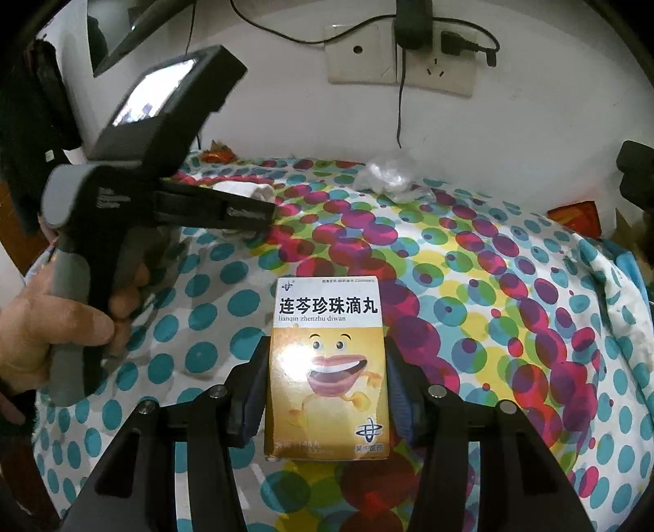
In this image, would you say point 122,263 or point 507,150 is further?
point 507,150

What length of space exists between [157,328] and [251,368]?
128mm

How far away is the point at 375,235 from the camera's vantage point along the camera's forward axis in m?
0.215

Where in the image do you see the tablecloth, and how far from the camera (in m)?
(471, 287), 0.166 m

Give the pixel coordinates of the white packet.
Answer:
(249, 191)

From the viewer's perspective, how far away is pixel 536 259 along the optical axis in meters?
0.179

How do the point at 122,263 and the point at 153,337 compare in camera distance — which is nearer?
the point at 122,263

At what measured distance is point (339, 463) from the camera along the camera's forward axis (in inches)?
3.79

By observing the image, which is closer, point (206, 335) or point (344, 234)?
point (206, 335)

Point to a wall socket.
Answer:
[434, 65]

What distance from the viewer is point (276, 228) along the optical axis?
234mm

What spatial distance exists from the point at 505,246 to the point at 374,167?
0.152m

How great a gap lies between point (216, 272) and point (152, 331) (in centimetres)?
7.4

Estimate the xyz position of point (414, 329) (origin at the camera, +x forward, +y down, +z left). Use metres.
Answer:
(0.148, 0.040, -0.055)

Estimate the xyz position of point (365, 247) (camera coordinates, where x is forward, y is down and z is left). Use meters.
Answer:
(0.206, -0.015, -0.032)

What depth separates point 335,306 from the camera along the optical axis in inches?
4.35

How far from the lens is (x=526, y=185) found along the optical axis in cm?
22.5

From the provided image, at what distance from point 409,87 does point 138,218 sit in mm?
285

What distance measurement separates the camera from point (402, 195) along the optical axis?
23.9 centimetres

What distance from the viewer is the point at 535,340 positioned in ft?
0.414
